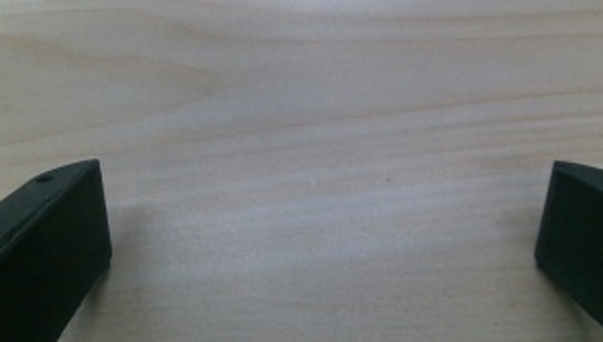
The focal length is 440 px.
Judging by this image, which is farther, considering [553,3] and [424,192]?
[553,3]

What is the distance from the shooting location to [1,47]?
0.12 m

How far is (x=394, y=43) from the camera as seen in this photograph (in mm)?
122

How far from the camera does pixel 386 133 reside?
110mm

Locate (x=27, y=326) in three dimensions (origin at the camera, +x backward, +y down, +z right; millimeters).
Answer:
(-61, 22, -38)

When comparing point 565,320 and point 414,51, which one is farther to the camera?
point 414,51

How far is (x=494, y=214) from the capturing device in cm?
10.3

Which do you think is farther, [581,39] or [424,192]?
[581,39]

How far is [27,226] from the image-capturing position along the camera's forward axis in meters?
0.06

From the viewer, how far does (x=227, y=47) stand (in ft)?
0.39

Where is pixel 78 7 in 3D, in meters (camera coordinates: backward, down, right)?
(-0.123, -0.048, -0.065)

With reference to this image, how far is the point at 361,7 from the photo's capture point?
12.7 cm

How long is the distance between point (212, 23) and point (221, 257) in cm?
6.6

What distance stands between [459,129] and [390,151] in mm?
19

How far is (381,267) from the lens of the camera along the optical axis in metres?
0.10

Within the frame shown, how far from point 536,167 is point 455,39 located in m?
0.04

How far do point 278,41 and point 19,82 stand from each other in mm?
70

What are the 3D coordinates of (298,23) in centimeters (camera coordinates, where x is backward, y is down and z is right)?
(-12.3, -4.2, -0.1)

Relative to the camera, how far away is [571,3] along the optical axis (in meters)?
0.13

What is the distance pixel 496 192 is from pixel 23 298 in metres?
0.10

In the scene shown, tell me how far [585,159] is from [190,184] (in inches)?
3.74
